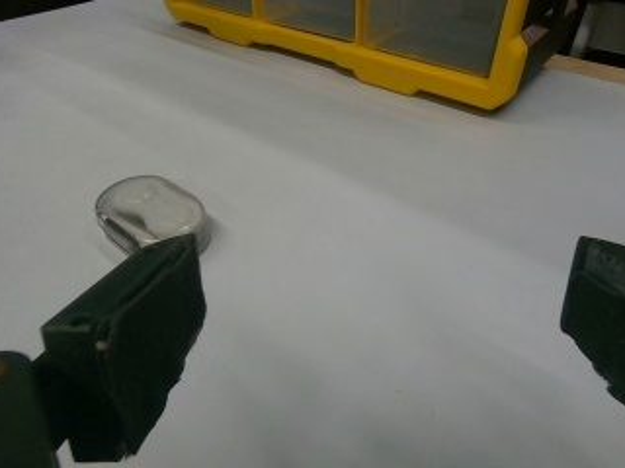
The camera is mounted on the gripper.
<question>Compare the depth of point (403,75) and point (188,38); which is closer to the camera?</question>
<answer>point (403,75)</answer>
<question>Of the two, point (305,289) and point (73,127), which is closest to the camera?</question>
<answer>point (305,289)</answer>
<question>Find the depth of point (397,357). [cm]</question>
<answer>17.0 centimetres</answer>
<question>I'd like to know which is nearer the camera: point (135,135) or point (311,57).</question>
<answer>point (135,135)</answer>
<question>Give me the direct distance from point (397,357) to point (403,75). [cm]</question>
<answer>24.6 centimetres</answer>
